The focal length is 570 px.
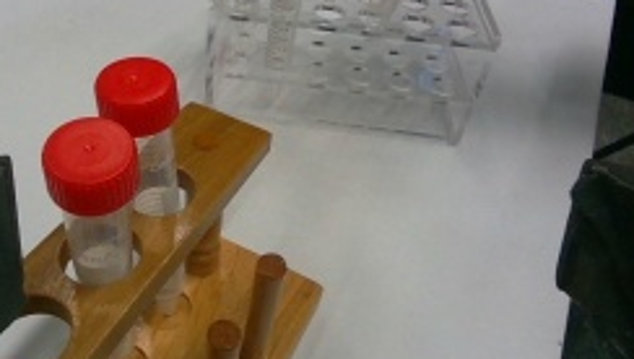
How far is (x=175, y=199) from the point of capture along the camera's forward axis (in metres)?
0.17

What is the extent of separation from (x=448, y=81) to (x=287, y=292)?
0.513ft

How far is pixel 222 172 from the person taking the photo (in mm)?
185

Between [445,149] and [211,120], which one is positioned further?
[445,149]

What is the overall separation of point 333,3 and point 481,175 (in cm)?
12.9

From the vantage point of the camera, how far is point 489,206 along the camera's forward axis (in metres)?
0.32

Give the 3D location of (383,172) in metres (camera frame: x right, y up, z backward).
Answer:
(0.036, 0.004, -0.326)

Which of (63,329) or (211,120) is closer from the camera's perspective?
(211,120)

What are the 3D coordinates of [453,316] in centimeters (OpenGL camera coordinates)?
(5.9, -6.0, -26.4)

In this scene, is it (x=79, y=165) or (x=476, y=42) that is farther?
(x=476, y=42)

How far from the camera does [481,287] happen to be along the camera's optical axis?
0.916 ft

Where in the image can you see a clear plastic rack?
(362, 68)

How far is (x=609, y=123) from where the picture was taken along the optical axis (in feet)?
4.83

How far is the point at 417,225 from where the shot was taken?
30.2cm

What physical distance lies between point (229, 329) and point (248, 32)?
0.19m

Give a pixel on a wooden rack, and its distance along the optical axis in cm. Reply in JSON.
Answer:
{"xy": [219, 159], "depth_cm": 18.9}

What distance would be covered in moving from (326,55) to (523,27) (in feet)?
0.78

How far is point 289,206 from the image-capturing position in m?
0.30

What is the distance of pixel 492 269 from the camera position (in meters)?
0.29
